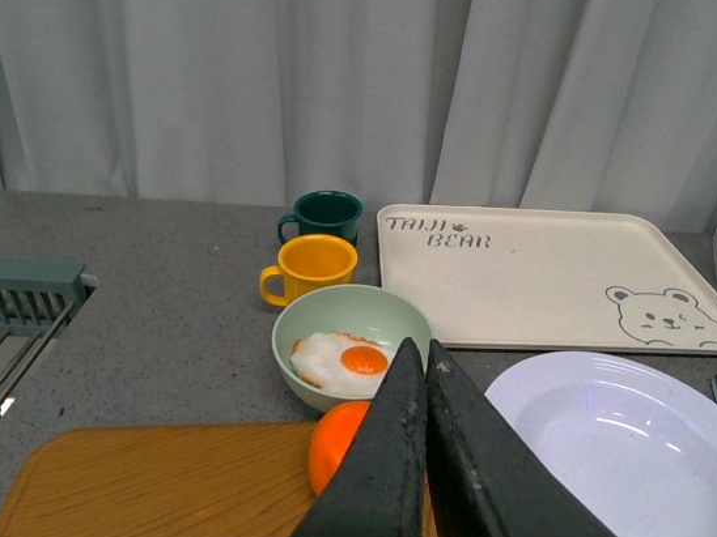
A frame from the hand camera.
1. What's the left-right, up-down, front-back correction to get the jaws on the orange seen at (x=332, y=435)? Answer in a sentence.
Getting the fingertips onto the orange seen at (x=332, y=435) requires moving 0.030 m to the left, 0.191 m down and 0.149 m forward.
2. Across and up/down, how far is the plate seen at (x=670, y=472) from where the TCP is pointing? Answer in a sentence.
The in-plane displacement between the gripper axis and the plate seen at (x=670, y=472) amounts to 0.223 m to the right and 0.271 m down.
3. Along the viewing direction, how far away is the plate seen at (x=670, y=472)? Answer in a sentence.
The plate seen at (x=670, y=472) appears at a camera distance of 0.396 m.
